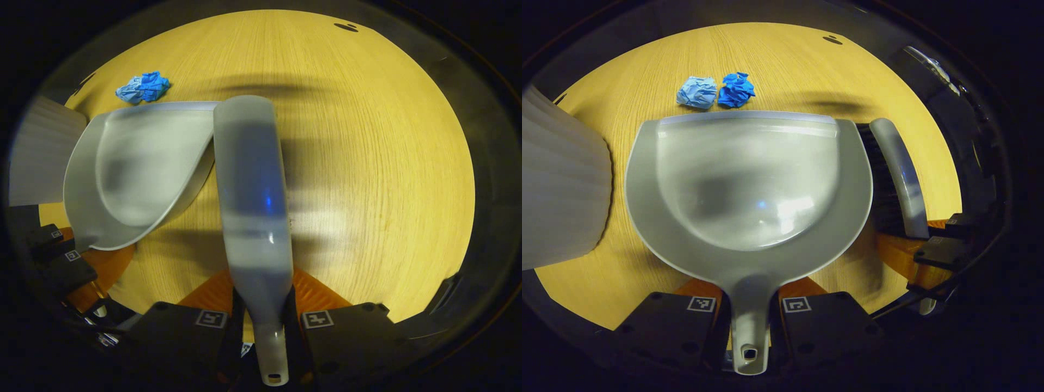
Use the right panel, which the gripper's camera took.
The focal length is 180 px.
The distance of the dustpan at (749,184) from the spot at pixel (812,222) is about 67 millimeters.
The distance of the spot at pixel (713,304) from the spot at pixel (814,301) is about 52 millimeters.
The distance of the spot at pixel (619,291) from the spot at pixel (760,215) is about 213 millimeters.
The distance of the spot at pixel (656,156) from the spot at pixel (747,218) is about 109 millimeters.
